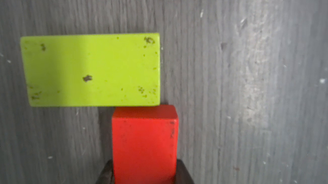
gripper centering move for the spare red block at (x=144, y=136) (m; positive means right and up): [0.001, 0.032]
